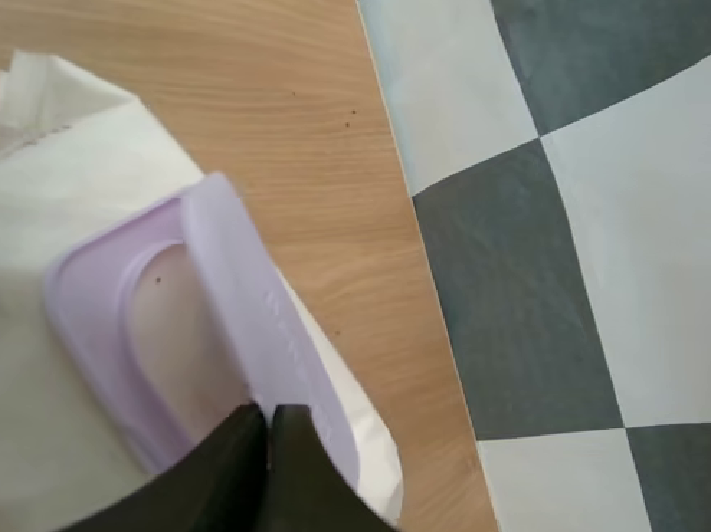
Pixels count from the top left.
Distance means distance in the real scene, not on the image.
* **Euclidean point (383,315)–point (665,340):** 14.1 centimetres
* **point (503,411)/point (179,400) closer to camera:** Point (179,400)
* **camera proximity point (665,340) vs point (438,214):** Point (665,340)
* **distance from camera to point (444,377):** 33.4 centimetres
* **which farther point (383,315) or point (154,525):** Point (383,315)
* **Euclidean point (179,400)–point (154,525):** 7.5 centimetres
